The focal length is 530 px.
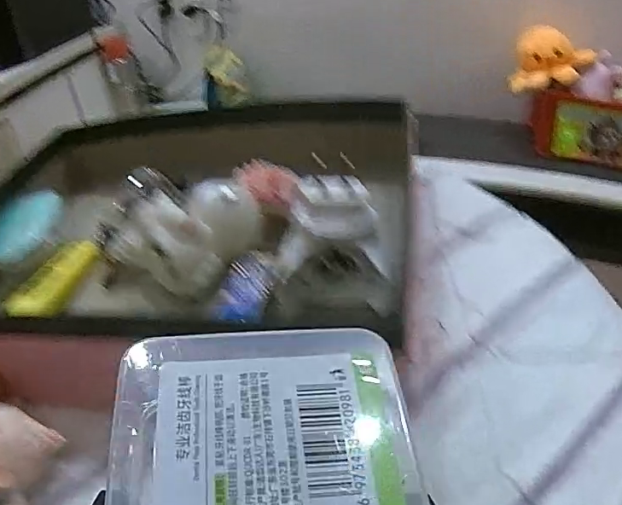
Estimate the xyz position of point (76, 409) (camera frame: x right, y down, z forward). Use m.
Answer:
(-0.113, 0.072, 0.227)

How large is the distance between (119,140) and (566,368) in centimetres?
35.9

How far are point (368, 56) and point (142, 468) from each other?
4.495ft

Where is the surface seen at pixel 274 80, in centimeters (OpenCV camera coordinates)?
(-9.2, -48.5, 141.8)

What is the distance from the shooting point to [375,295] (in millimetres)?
244

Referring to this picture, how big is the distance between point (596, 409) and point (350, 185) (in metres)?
0.150

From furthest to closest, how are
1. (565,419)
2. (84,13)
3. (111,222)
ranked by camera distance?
(84,13)
(111,222)
(565,419)

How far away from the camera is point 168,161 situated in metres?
0.406

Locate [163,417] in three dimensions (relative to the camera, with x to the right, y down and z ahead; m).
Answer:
(-0.028, 0.031, 0.093)

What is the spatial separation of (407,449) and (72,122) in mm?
1368

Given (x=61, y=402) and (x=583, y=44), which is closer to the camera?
(x=61, y=402)

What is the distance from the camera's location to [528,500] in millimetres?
168

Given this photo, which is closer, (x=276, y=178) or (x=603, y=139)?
(x=276, y=178)

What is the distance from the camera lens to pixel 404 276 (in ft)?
0.644

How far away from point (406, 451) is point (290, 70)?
1407 millimetres

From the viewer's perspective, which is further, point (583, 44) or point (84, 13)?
point (84, 13)

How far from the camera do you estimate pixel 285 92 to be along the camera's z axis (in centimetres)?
142.9

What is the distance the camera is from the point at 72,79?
1.225 m

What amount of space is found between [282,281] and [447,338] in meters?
0.082

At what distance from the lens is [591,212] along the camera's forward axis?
1.051m

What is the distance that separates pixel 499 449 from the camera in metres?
0.188

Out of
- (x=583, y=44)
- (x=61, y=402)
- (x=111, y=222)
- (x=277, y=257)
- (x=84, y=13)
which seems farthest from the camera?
(x=84, y=13)

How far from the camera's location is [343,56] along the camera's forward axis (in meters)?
1.337
